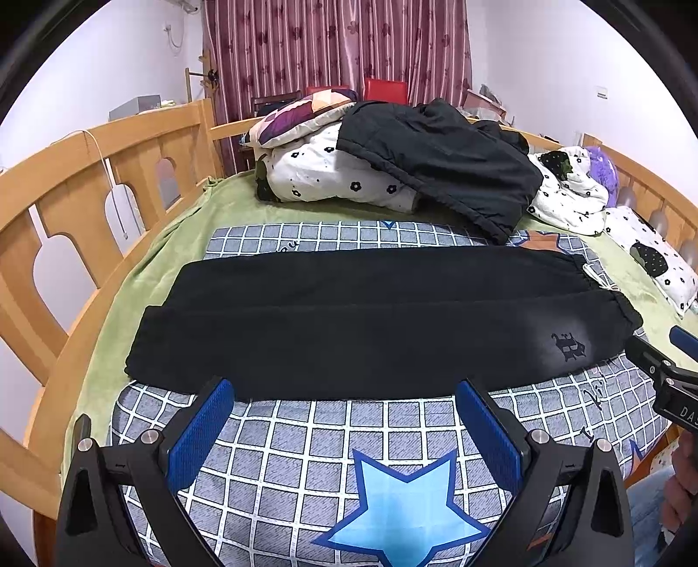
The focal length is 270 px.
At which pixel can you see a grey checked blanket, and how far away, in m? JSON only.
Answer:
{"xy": [306, 441], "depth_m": 0.261}

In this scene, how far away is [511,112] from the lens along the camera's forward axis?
4.886 feet

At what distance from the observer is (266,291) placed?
1.403ft

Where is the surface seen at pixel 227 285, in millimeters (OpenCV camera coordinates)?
(-205, -30, 438)

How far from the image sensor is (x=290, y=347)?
0.339m

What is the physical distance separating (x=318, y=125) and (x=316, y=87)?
1.673m

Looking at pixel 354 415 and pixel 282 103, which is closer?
pixel 354 415

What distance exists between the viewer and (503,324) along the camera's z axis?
1.133ft

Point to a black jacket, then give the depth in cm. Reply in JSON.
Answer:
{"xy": [441, 162], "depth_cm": 51.5}

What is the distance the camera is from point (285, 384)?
0.308 m

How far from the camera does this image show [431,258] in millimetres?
493

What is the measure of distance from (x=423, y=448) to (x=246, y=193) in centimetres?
89.9

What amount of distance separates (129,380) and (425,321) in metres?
0.452

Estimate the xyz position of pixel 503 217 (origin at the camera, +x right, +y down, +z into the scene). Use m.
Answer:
(0.363, -0.195, 0.515)

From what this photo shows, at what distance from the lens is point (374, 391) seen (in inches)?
11.87

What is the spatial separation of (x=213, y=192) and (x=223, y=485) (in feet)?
3.186

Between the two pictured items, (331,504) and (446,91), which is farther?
(446,91)

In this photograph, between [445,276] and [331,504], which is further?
[445,276]

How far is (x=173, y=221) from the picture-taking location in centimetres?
67.7
